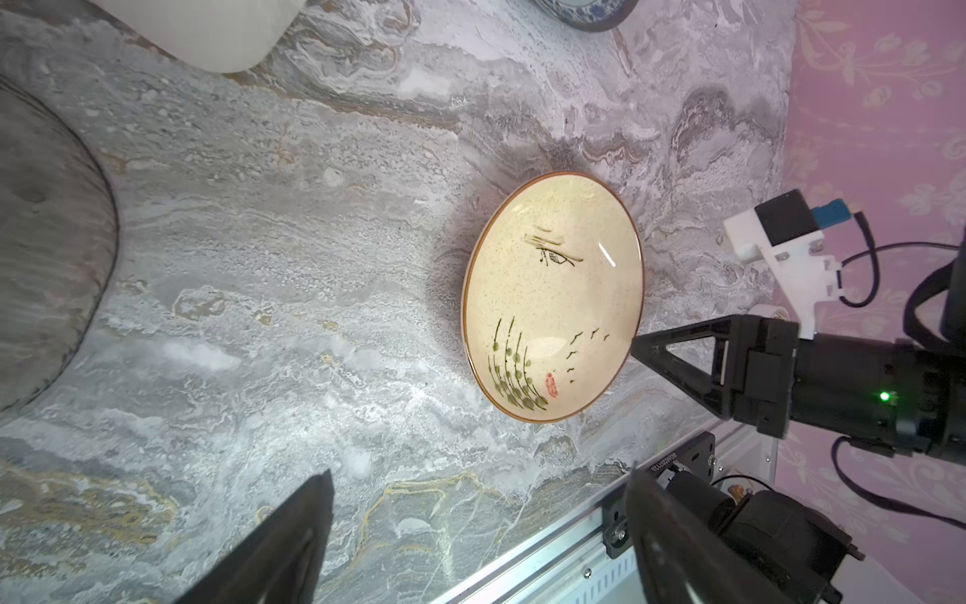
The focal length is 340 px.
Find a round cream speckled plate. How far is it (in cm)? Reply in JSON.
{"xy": [555, 273], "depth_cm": 28.4}
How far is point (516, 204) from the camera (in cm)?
24.2
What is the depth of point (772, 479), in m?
0.584
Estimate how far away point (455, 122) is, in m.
0.229
